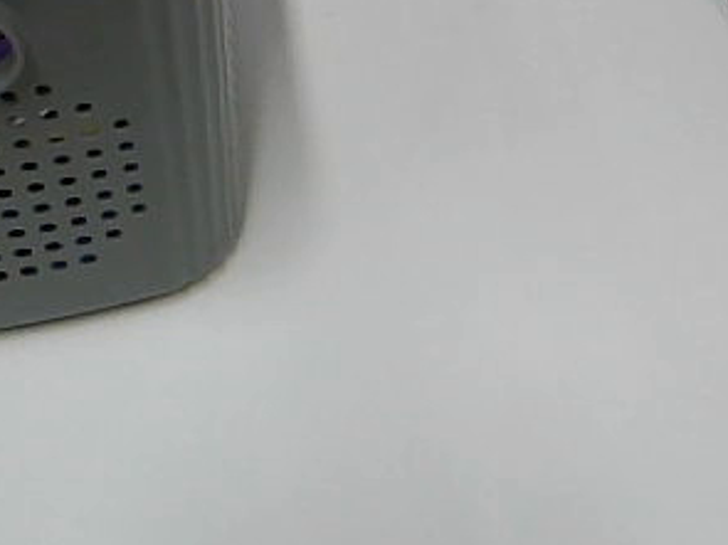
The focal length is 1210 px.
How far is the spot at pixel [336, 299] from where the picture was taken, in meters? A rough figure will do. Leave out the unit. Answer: 0.44
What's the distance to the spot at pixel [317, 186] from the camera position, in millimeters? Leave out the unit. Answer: 475
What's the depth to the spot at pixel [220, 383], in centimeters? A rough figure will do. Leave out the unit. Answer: 42
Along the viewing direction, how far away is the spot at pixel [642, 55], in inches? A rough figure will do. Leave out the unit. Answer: 20
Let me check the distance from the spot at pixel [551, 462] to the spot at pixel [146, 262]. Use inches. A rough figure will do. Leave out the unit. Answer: 6
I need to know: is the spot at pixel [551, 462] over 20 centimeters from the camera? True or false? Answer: true
